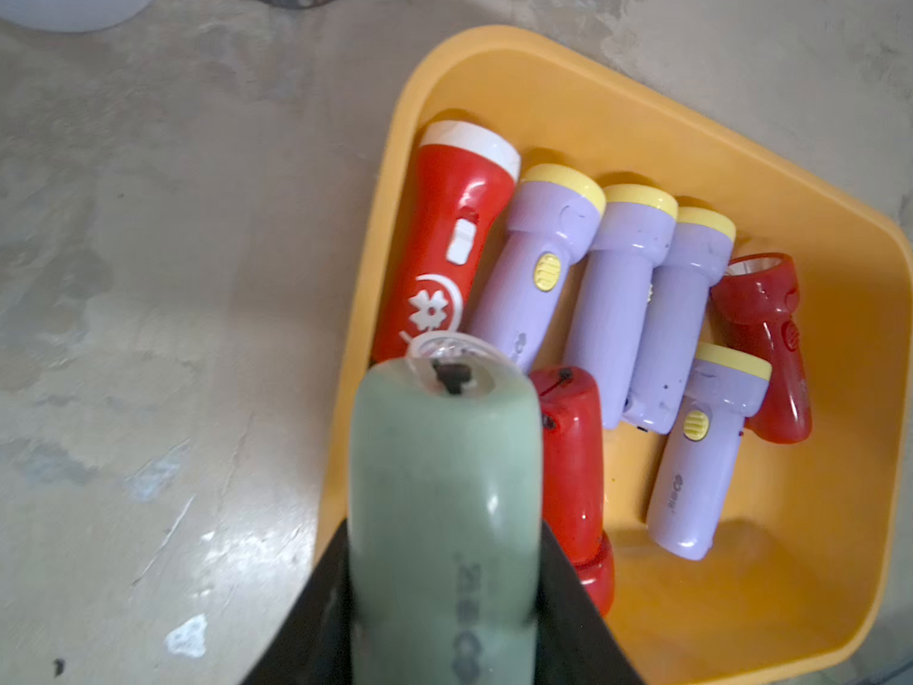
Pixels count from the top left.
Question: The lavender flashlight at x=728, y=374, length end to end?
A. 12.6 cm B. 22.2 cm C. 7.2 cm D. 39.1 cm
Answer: A

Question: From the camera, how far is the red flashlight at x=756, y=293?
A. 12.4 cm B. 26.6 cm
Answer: B

